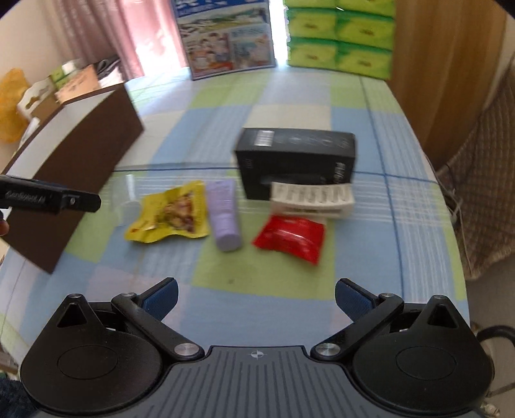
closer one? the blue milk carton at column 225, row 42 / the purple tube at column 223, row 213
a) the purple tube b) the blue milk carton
a
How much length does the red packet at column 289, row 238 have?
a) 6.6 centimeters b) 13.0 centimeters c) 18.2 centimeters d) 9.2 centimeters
a
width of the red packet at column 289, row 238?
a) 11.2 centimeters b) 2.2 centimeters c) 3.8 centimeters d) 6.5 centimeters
c
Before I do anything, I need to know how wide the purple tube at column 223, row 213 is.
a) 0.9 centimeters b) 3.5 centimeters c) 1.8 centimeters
b
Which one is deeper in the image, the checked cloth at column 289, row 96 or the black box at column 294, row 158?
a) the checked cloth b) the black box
a
